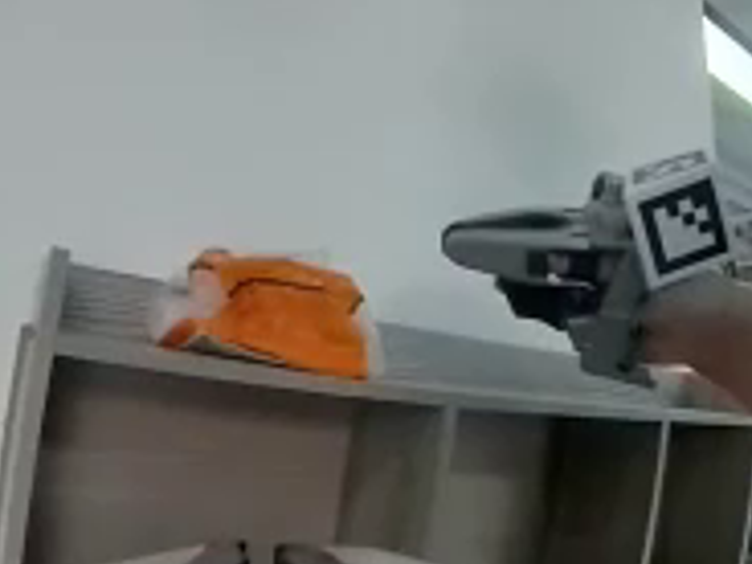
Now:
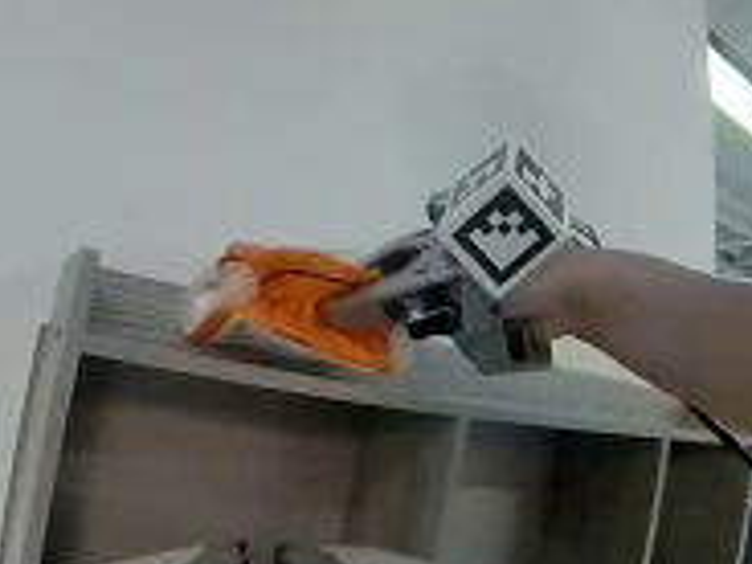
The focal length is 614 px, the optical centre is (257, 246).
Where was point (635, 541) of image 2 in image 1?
[636, 529]
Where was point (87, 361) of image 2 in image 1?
[61, 362]
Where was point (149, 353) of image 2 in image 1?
[126, 352]
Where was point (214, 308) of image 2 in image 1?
[181, 319]
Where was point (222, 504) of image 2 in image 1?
[206, 505]
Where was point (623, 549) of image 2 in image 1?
[623, 534]
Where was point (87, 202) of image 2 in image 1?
[62, 201]
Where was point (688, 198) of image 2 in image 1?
hidden
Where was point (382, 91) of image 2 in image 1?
[363, 77]
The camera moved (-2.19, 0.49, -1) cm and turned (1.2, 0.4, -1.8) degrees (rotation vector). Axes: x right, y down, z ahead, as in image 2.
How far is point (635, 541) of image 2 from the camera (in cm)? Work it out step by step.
Match in image 1: (636, 529)
Lens distortion: too large to triangulate
Depth by eye ≈ 58.0 cm
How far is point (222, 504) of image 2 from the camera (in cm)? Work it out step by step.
Match in image 1: (206, 505)
Lens distortion: too large to triangulate
Depth by eye ≈ 52.5 cm
